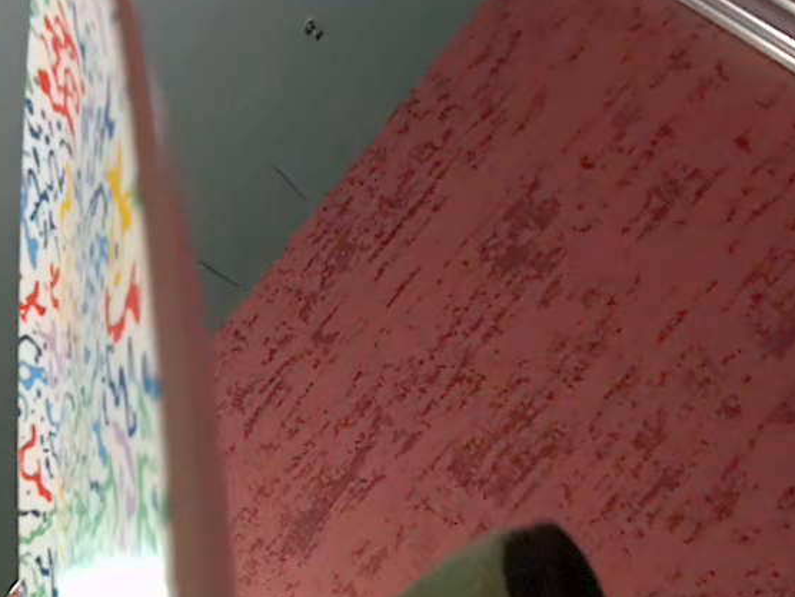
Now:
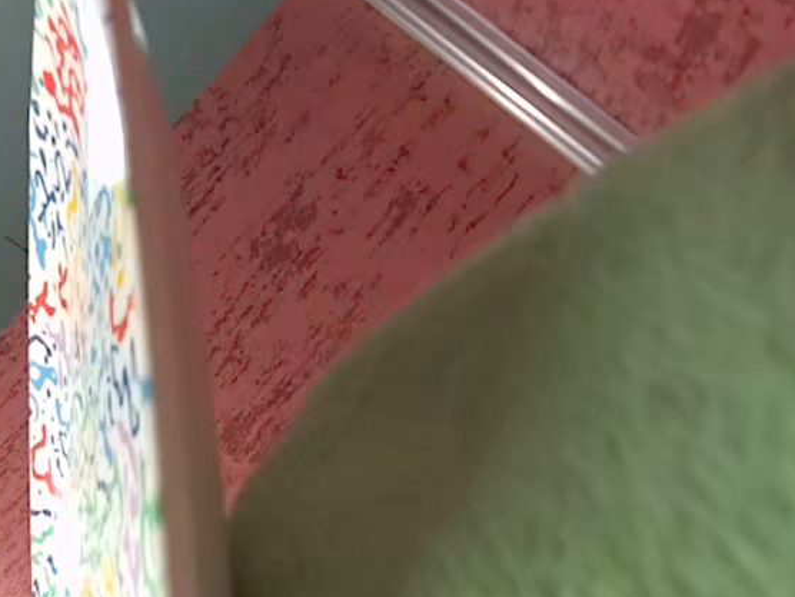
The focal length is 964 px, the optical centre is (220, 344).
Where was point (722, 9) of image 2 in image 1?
out of view
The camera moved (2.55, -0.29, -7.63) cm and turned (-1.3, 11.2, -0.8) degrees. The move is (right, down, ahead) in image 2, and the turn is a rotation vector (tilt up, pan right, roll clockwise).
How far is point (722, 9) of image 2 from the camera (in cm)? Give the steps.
Same point in image 1: out of view, so can't triangulate
Estimated depth ~ 53.5 cm
